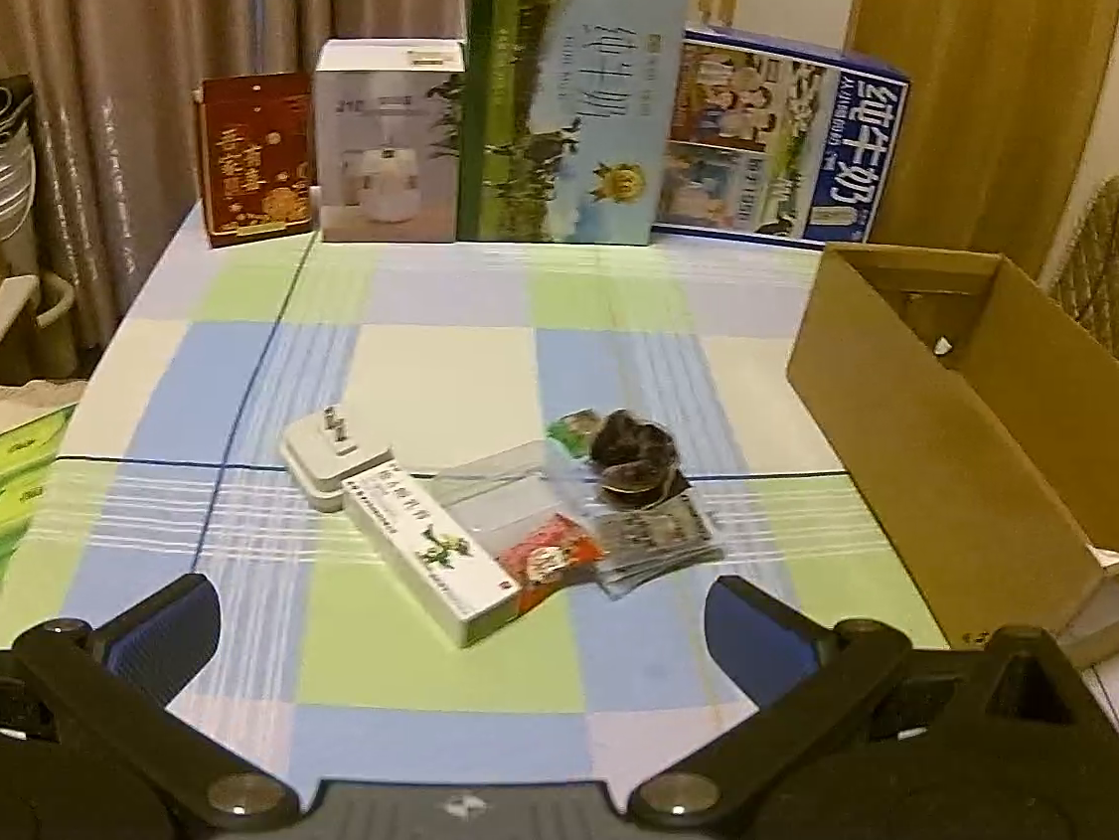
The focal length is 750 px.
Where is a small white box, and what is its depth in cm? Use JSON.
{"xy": [435, 558], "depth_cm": 40.6}
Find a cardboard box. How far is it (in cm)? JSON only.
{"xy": [999, 445], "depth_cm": 34.2}
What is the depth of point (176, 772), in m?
0.062
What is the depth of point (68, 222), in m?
1.568
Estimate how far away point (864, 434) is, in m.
0.485
